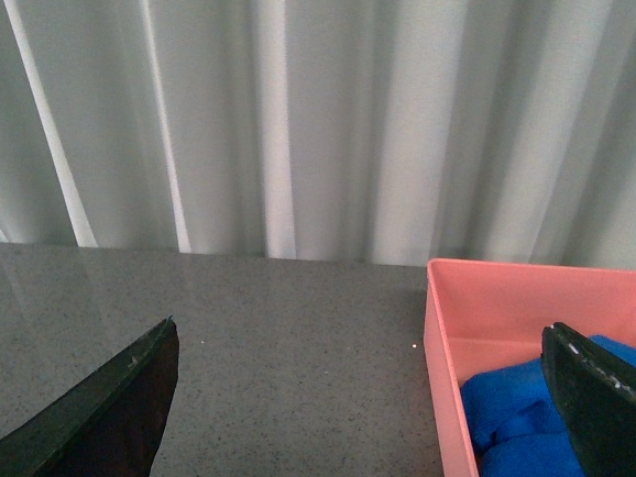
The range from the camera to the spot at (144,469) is 85 mm.
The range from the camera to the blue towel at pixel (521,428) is 340 mm.
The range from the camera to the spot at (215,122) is 589 mm.
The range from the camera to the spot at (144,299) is 576 mm.
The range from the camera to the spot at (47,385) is 453 mm.
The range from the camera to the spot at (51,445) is 63 mm.
